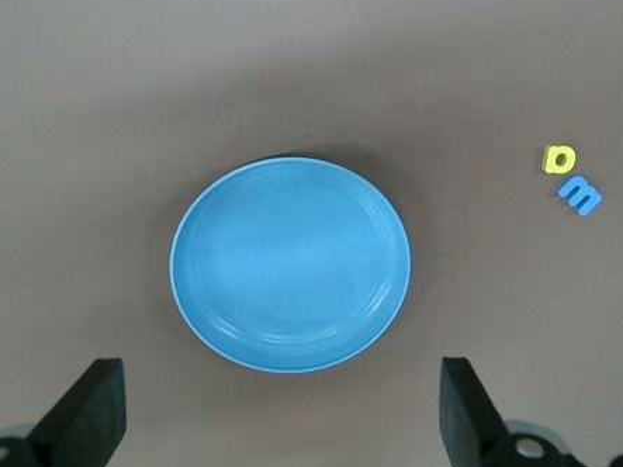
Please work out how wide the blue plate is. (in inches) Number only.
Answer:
7.8
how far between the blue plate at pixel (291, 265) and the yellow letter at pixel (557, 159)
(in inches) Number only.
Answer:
9.6
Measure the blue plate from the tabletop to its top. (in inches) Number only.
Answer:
0.8
